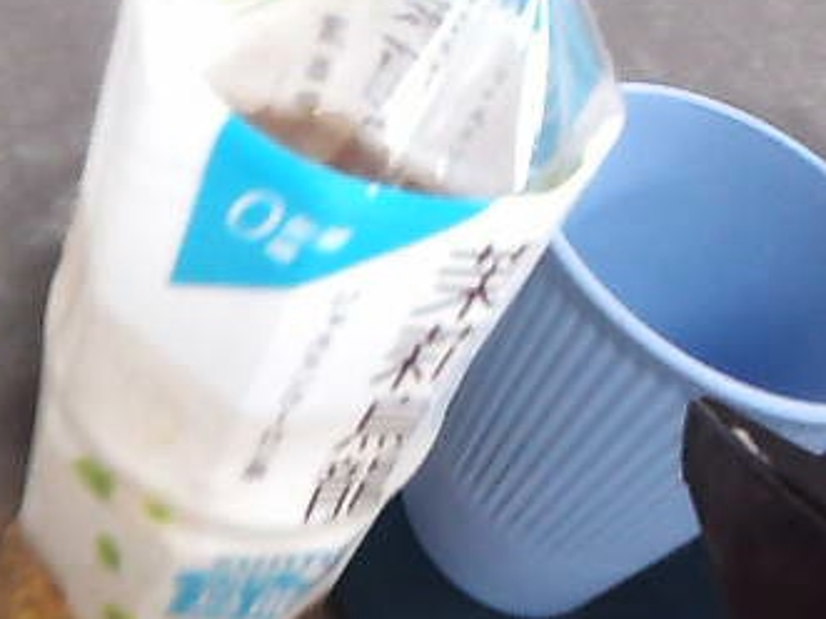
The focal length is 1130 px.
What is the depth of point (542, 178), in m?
0.133
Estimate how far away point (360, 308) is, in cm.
13.3
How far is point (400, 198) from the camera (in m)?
0.123
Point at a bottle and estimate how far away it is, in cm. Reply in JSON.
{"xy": [358, 116], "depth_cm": 12.6}
